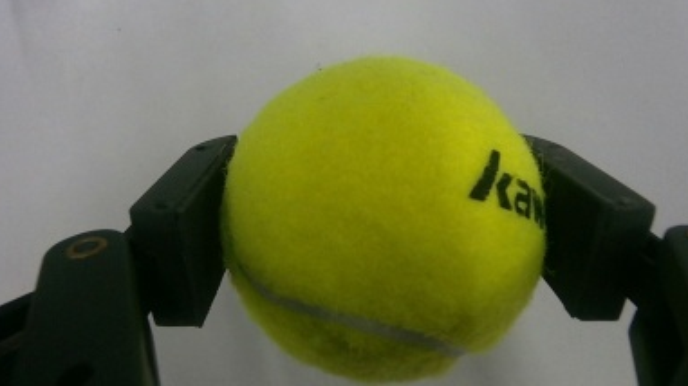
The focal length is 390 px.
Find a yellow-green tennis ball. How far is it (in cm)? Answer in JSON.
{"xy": [383, 210], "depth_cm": 6.5}
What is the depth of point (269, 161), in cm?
7.3
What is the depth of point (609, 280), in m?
0.075
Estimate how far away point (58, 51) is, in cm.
15.6
